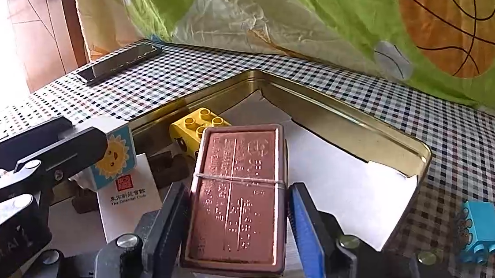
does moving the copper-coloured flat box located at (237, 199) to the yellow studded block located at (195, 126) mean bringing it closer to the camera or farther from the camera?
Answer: farther
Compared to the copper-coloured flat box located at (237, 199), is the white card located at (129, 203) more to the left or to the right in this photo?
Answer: left
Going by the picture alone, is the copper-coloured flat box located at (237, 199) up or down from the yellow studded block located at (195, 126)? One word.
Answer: down
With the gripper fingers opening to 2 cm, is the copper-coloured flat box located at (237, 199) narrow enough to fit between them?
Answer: no
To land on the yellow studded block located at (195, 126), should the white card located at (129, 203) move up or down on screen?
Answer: up
